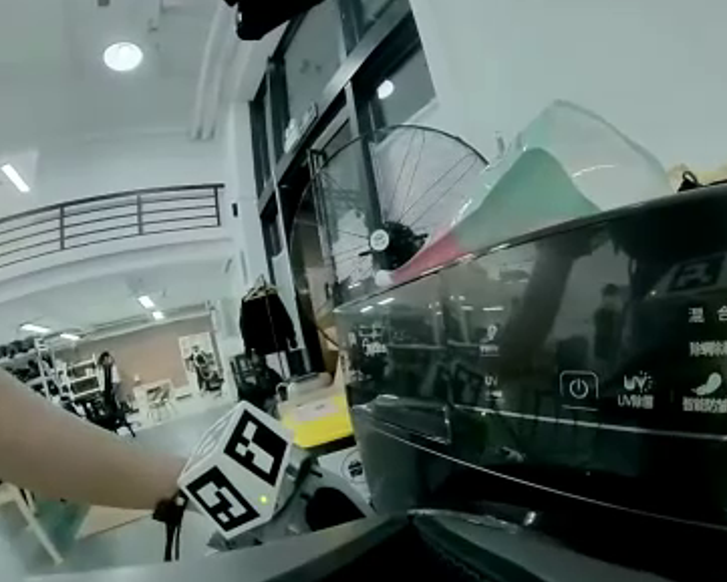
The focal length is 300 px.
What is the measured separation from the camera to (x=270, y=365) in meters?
4.06

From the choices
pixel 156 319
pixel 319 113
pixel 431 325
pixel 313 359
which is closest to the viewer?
pixel 431 325

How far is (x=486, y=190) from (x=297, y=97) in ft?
12.97

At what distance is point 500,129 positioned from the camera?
0.93 m

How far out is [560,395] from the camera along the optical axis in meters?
0.12

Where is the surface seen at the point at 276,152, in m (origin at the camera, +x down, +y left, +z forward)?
(-1.716, 1.069, 3.764)

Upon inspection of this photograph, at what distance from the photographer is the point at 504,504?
0.14m

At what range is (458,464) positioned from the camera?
0.18m

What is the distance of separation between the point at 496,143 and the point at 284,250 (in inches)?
121.20

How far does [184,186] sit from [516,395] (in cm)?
606.2

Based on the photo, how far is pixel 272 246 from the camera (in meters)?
4.37

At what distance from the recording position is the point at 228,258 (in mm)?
5249

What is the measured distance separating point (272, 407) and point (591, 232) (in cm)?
398.5

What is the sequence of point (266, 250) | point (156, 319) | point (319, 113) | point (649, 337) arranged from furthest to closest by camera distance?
point (156, 319) > point (266, 250) > point (319, 113) > point (649, 337)

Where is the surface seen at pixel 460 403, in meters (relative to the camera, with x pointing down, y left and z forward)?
(0.072, -0.062, 0.180)

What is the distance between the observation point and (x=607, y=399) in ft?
0.32

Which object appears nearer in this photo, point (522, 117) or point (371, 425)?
point (371, 425)

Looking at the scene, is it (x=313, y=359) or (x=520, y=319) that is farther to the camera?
(x=313, y=359)

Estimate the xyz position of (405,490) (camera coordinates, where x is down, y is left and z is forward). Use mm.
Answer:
(192, -37, 251)

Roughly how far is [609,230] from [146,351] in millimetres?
7400

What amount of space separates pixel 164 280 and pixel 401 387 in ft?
21.73

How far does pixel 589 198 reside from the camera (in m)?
0.13

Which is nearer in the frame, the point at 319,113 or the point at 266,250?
the point at 319,113
